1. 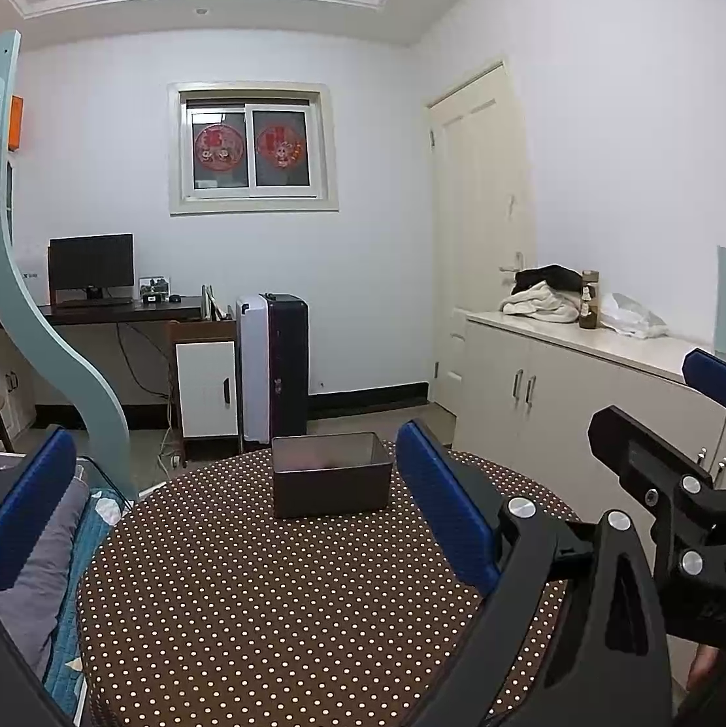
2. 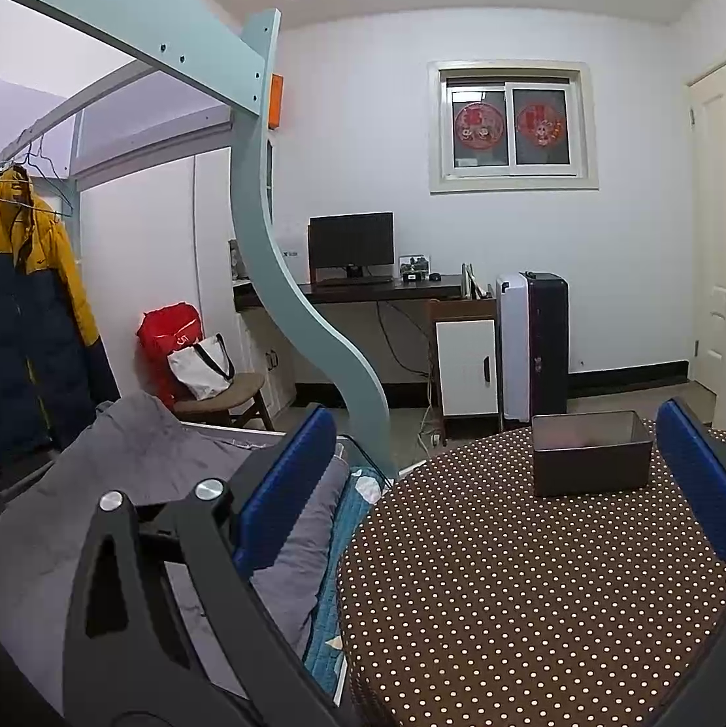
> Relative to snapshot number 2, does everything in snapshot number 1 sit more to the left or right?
Left.
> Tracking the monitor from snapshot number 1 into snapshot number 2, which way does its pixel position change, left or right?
Right.
